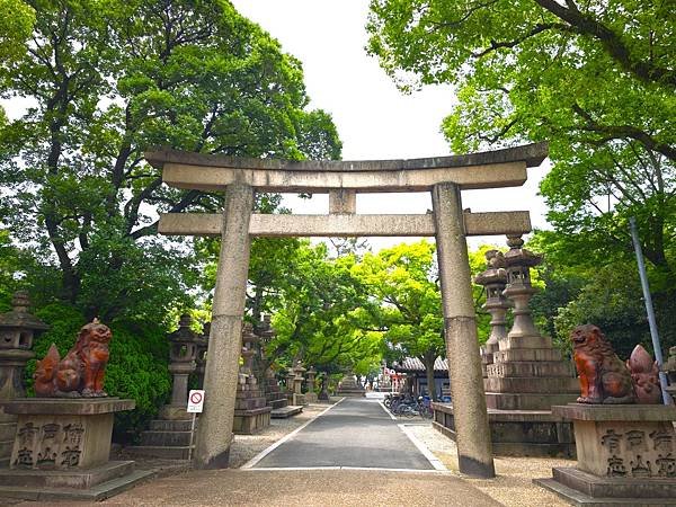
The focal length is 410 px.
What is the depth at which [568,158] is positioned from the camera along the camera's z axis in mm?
13625

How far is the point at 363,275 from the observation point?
78.4 feet

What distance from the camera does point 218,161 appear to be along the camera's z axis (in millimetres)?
9367

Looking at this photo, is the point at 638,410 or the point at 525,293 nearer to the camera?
the point at 638,410

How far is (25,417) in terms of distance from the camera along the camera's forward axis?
6.76 metres

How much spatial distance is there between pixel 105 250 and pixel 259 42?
6838 millimetres

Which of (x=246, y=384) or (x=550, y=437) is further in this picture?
(x=246, y=384)

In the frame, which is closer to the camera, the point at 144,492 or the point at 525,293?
the point at 144,492

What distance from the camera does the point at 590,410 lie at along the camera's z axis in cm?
626

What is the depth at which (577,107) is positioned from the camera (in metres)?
11.8

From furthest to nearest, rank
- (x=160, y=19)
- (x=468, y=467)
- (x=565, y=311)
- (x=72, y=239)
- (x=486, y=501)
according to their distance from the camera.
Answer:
(x=565, y=311), (x=160, y=19), (x=72, y=239), (x=468, y=467), (x=486, y=501)

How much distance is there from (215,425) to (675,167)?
18.1m

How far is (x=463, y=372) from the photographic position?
8.09 m

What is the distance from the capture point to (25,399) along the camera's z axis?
6797 millimetres

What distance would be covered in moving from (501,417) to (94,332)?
939 cm

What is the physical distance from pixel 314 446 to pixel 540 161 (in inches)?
369

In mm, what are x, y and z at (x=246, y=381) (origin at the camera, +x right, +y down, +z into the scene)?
(-3420, 4763, 15430)

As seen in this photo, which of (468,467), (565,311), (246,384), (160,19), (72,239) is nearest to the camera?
(468,467)

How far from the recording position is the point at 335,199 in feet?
30.9

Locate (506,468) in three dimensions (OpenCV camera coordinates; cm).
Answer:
(357, 455, 877)

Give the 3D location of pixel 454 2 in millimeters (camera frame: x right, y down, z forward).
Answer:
(2367, -5087, 8406)

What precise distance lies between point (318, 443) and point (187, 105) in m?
10.0

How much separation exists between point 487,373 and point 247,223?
9172mm
